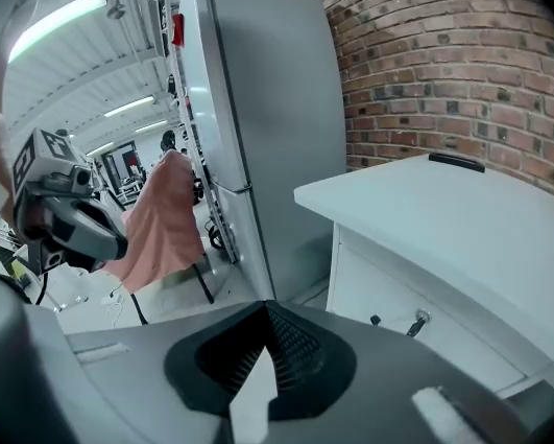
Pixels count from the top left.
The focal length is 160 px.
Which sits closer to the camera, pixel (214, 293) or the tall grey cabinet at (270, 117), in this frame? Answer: Looks like the tall grey cabinet at (270, 117).
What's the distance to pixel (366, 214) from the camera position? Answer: 13.6 cm from the camera.
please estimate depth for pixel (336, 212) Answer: About 14.5 cm from the camera.
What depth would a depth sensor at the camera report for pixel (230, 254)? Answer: That's 119.7 cm.
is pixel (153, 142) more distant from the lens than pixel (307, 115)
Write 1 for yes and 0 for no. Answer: 1
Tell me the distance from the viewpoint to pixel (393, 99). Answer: 43.7 cm, roughly.
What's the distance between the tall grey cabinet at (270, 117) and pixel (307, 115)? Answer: Roughly 15.5 cm.
